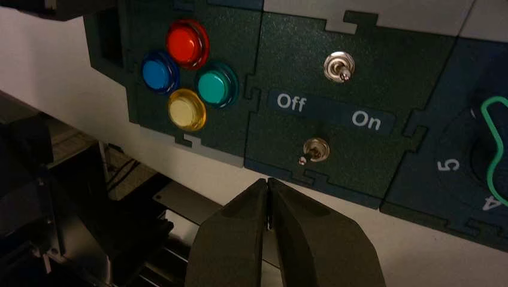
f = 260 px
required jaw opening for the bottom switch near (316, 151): 18mm.
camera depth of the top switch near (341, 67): 144mm.
